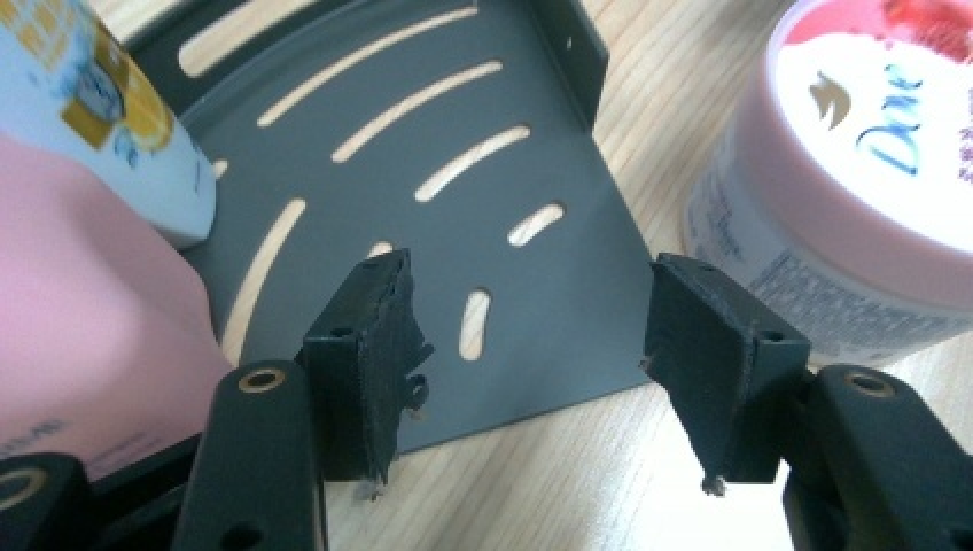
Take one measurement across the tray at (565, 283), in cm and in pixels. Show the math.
Actual span: about 15.8 cm
Opposite edges: (194, 248), (603, 162)
Span in the image = sqrt((603 - 194)^2 + (248 - 162)^2) = 418 px
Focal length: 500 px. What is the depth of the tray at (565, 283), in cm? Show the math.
Depth = focal length * actual span / span in the image = 500 * 15.8 / 418 = 18.9 cm
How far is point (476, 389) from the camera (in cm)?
15.6
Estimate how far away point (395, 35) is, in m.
0.233
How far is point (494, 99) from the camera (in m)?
0.212
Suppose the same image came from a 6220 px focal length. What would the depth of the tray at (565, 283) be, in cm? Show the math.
Depth = focal length * actual span / span in the image = 6220 * 15.8 / 418 = 235.1 cm
